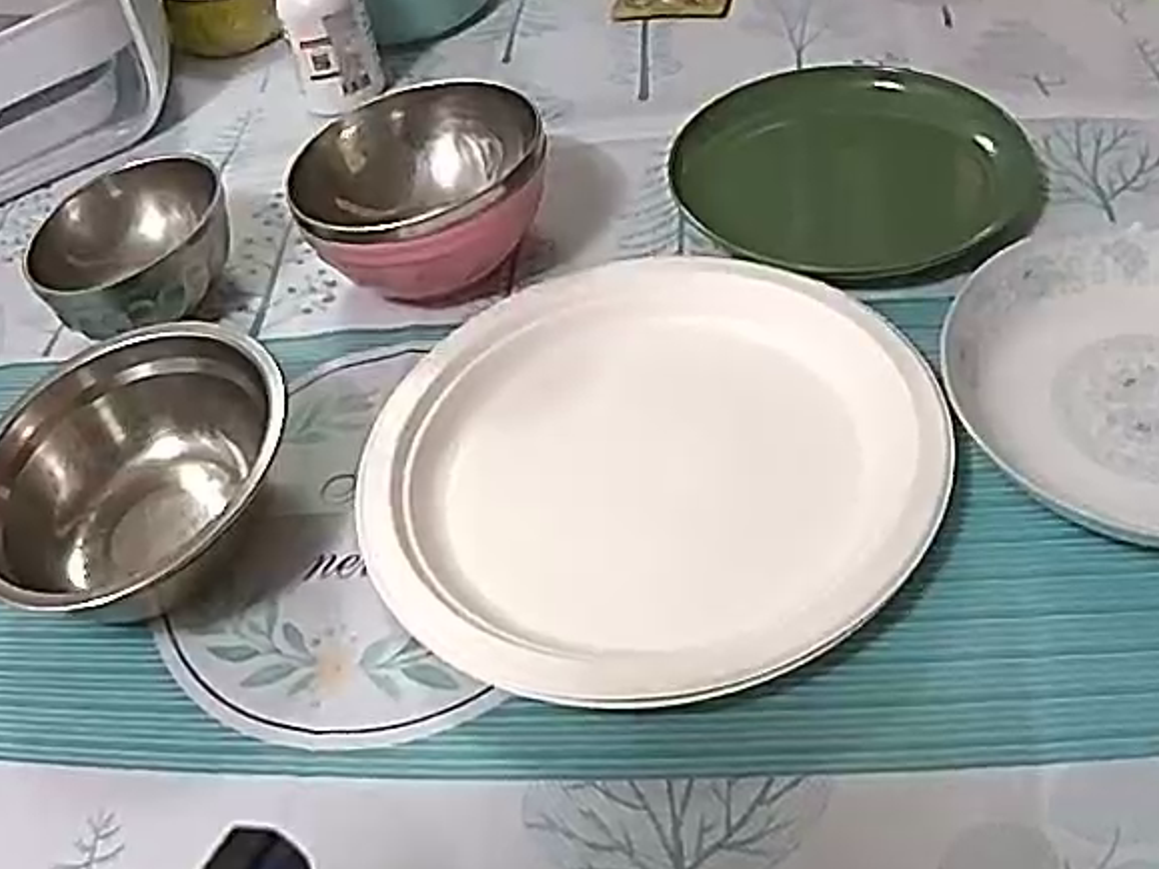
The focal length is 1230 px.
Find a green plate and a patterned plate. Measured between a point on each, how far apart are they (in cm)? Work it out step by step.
Green plate: pixel (825, 173), depth: about 58.8 cm
Patterned plate: pixel (1157, 389), depth: about 47.5 cm
Gap in the image plane: about 17.2 cm
Depth gap = 58.8 - 47.5 = 11.3 cm
Distance = sqrt(gap in the image plane^2 + depth gap^2) = sqrt(17.2^2 + 11.3^2) = 20.6 cm
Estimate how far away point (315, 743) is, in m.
0.405
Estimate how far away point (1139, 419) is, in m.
0.464
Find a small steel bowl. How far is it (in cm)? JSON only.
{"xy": [113, 479], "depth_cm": 48.2}
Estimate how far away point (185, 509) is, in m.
0.480
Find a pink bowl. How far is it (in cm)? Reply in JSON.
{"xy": [413, 273], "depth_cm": 51.6}
